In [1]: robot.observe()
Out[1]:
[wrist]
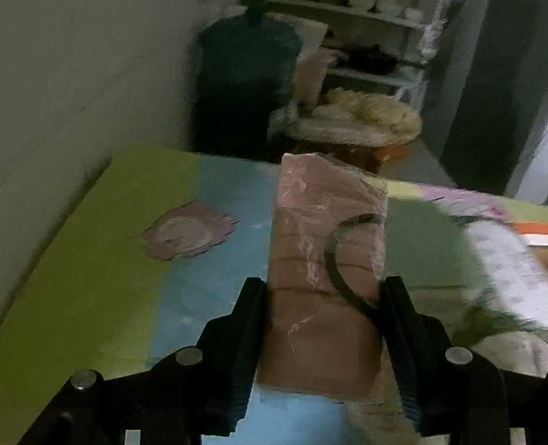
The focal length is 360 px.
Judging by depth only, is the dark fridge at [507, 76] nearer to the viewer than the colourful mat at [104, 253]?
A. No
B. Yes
A

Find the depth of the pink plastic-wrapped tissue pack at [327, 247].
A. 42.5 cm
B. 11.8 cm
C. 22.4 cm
B

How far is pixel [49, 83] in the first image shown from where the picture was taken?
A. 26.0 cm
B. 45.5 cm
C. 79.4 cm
A

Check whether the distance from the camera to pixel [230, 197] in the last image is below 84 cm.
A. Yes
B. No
A

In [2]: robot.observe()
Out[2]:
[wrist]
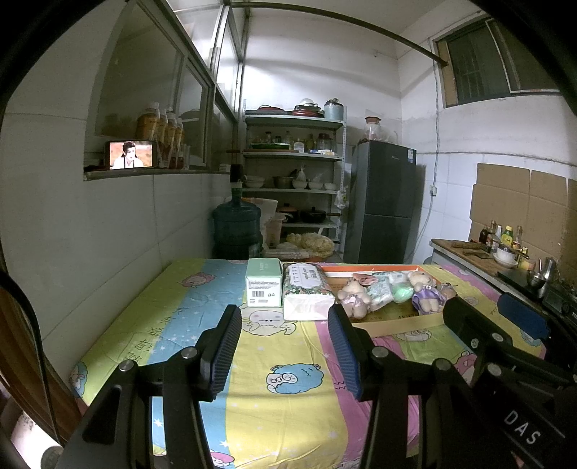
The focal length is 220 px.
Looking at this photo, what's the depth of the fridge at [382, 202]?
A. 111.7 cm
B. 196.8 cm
B

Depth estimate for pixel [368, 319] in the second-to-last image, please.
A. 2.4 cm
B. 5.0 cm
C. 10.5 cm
C

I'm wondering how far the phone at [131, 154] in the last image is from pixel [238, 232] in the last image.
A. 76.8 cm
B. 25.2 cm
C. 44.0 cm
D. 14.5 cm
A

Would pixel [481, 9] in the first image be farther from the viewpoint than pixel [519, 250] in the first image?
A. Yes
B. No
A

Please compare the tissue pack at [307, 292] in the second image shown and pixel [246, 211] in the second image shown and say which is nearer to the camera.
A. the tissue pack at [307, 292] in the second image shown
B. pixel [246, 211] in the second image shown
A

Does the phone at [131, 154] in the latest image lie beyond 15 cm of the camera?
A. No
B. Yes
B

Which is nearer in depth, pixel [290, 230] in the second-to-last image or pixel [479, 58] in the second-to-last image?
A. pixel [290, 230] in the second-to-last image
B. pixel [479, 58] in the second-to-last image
A

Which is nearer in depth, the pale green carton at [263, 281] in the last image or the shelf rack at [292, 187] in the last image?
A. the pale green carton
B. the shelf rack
A

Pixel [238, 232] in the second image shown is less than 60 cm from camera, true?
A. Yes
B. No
B

